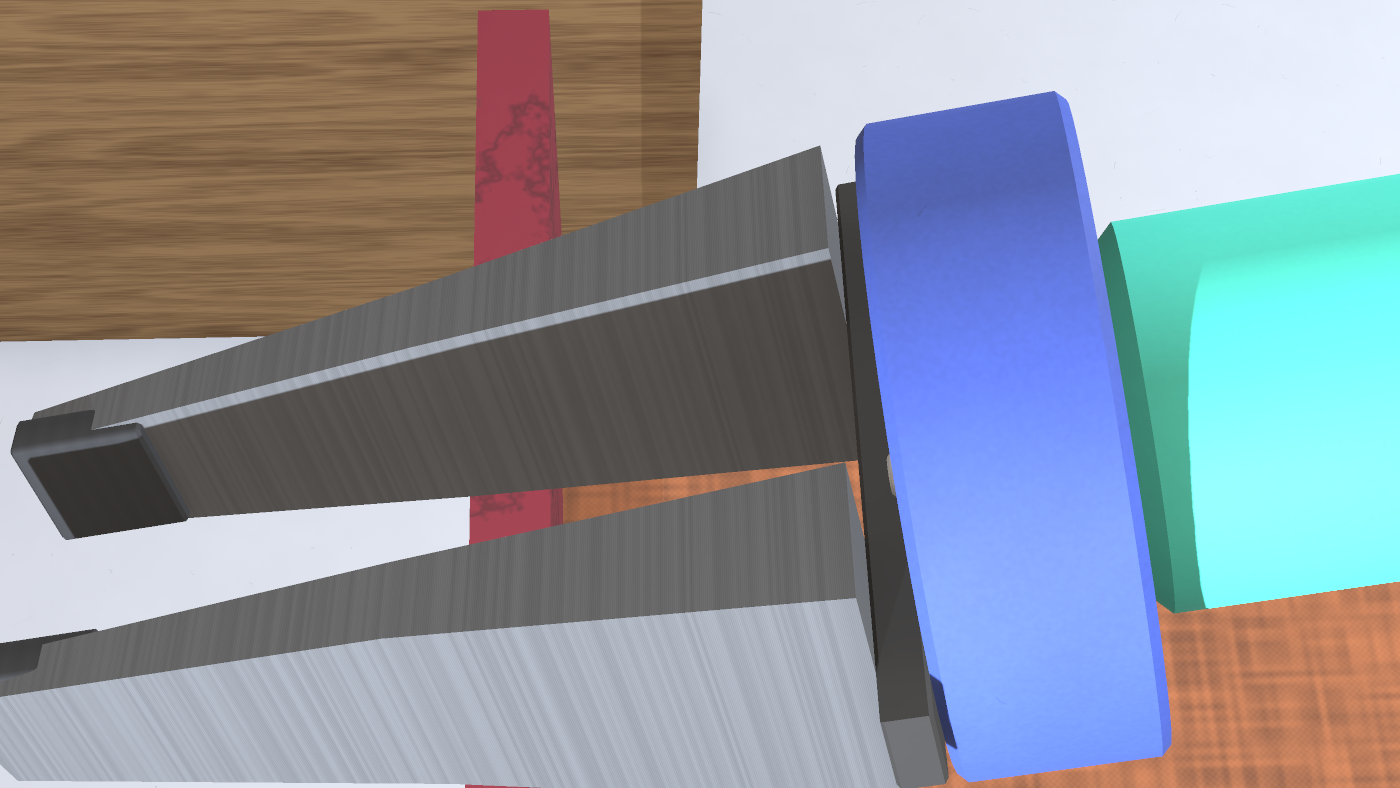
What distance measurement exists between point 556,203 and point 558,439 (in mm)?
396

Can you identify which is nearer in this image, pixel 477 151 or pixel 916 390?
pixel 916 390

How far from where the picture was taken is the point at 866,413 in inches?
11.59

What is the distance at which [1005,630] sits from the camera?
0.853 ft

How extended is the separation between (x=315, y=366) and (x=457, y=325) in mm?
20

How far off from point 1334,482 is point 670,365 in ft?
0.289

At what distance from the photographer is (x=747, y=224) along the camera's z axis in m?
0.305

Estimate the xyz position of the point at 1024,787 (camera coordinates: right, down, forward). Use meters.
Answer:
(0.092, 0.111, 0.671)

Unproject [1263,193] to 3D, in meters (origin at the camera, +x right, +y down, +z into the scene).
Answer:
(0.427, -0.152, 1.801)

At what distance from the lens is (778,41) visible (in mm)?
1866

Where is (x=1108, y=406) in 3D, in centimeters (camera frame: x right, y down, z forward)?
(4.4, 0.1, 25.3)

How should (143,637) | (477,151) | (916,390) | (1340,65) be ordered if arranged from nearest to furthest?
(916,390), (143,637), (477,151), (1340,65)

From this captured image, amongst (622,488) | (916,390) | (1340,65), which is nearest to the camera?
(916,390)

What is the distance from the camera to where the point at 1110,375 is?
25.4 cm

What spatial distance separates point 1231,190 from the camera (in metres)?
1.802

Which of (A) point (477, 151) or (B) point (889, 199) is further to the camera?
(A) point (477, 151)

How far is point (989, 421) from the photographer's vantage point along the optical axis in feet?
0.837

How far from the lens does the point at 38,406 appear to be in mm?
1688

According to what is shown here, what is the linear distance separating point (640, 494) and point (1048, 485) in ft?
1.525

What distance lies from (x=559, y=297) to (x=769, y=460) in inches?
1.56

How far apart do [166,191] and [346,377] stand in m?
1.288

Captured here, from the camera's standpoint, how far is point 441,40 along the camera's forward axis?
1.432 m
